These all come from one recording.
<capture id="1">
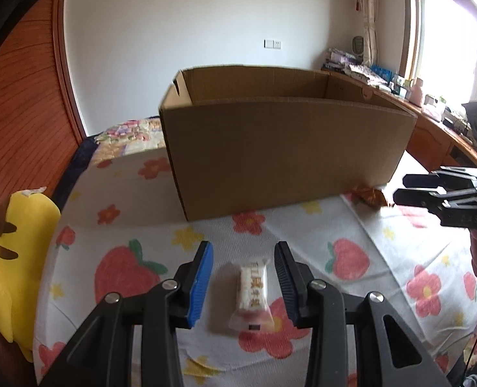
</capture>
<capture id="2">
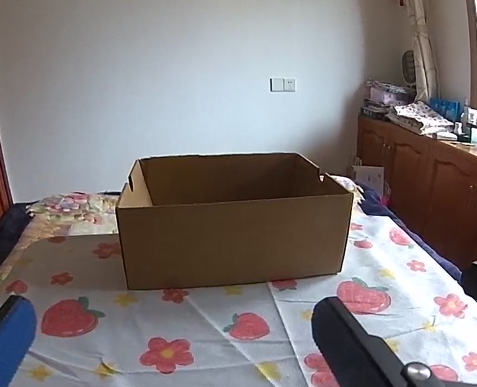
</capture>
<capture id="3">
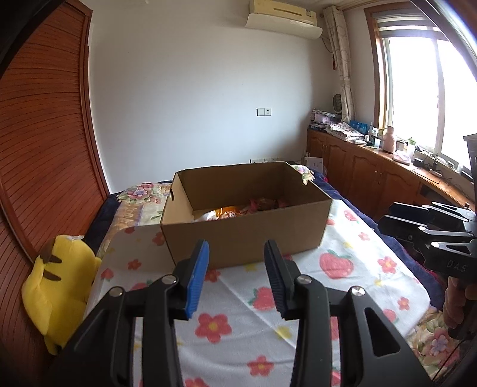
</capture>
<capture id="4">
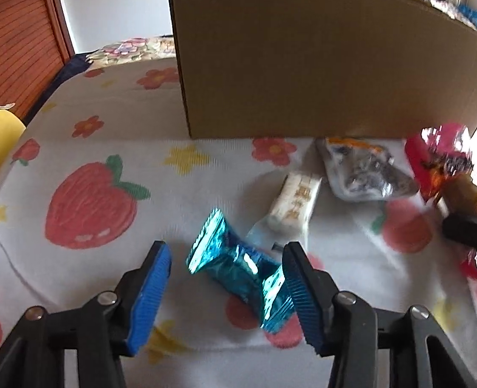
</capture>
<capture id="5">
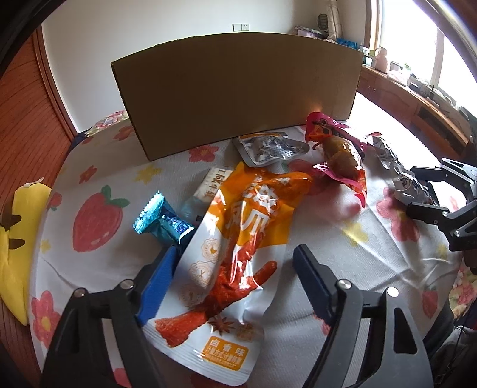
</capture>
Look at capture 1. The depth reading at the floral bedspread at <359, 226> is 19.3 cm.
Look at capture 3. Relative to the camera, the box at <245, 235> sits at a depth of 29.6 cm.
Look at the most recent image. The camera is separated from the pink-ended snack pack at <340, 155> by 13.6 cm.
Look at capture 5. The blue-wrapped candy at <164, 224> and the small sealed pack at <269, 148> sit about 11.2 cm from each other.
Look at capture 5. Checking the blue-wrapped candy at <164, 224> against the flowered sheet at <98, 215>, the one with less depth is the blue-wrapped candy.
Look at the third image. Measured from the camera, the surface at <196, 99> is 165.5 cm away.
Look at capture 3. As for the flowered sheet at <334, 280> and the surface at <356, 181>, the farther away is the surface at <356, 181>.
